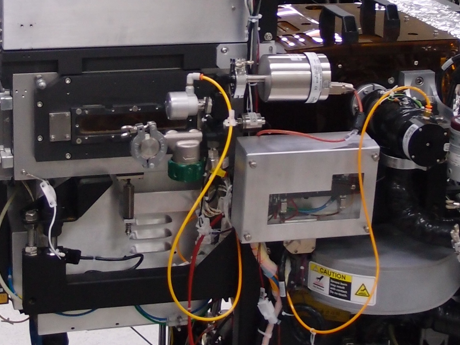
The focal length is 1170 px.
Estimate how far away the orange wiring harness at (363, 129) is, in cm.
190.8
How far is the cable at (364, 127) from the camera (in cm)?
190.8
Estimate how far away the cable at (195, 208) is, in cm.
190.6
